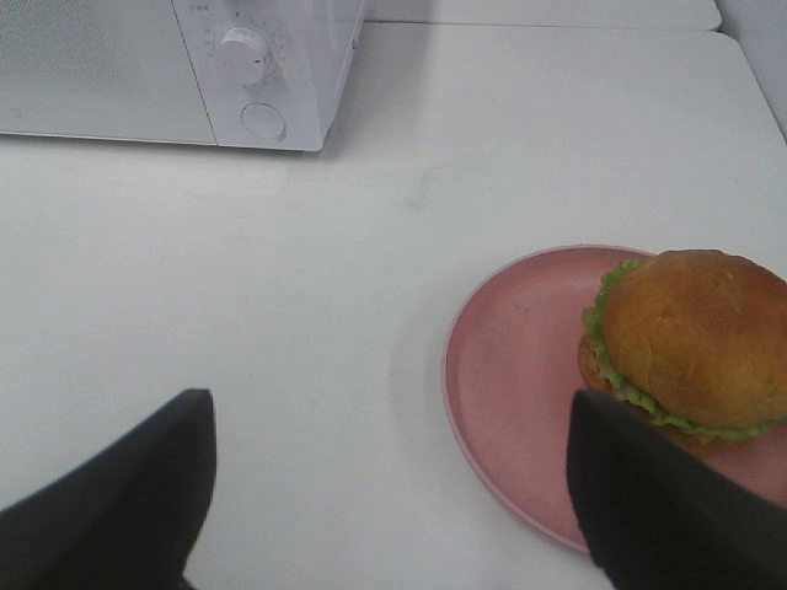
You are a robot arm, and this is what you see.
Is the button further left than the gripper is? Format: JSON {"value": true}
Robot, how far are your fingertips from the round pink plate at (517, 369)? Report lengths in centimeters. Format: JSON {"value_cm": 28.7}
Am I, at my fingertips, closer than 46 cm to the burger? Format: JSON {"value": true}
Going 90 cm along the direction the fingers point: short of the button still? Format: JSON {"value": false}
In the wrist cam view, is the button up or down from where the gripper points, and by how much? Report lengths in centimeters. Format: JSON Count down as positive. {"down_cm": -0.9}
